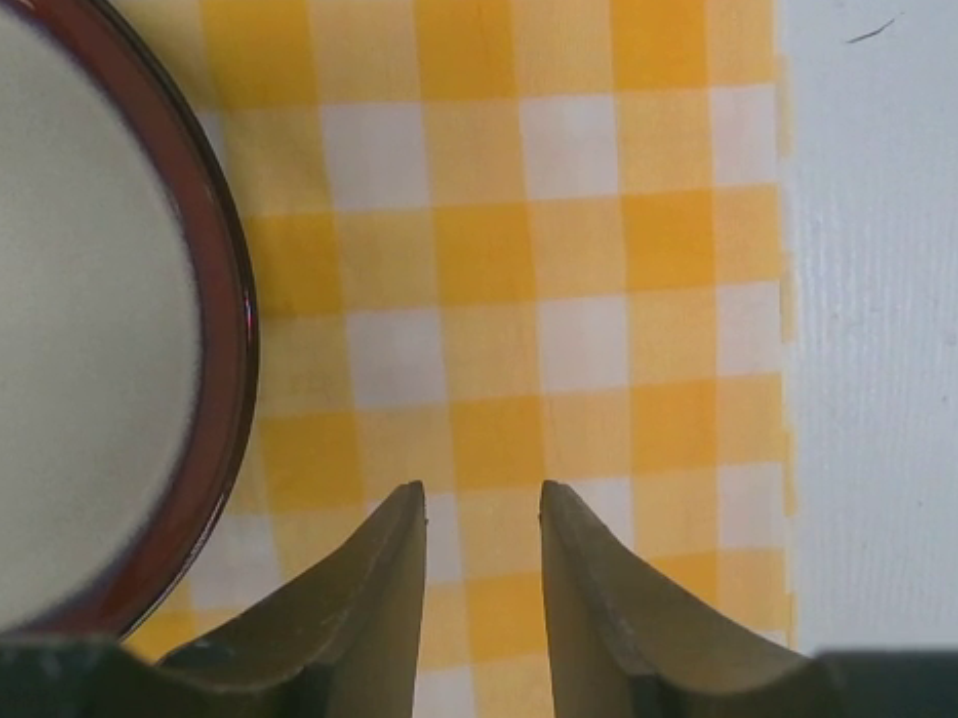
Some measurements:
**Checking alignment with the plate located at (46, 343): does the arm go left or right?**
I'd say left.

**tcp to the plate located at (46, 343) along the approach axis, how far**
5.5 cm forward.

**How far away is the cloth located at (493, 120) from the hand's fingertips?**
That's about 10.5 cm.

